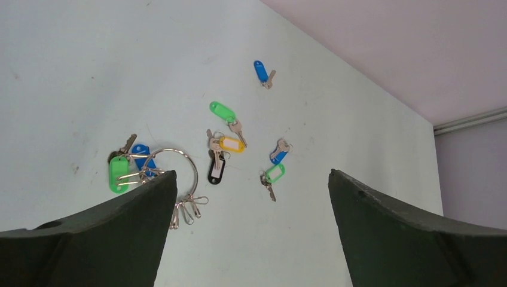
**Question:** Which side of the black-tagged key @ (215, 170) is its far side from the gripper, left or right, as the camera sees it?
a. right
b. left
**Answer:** b

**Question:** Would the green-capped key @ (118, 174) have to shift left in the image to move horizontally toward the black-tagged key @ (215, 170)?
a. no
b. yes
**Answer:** a

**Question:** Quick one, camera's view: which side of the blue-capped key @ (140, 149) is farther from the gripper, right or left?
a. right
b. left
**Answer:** b

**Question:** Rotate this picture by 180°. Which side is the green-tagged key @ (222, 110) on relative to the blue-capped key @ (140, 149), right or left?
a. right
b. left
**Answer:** b

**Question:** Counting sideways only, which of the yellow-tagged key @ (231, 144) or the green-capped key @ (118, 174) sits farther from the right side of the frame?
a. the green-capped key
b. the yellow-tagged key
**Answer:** a

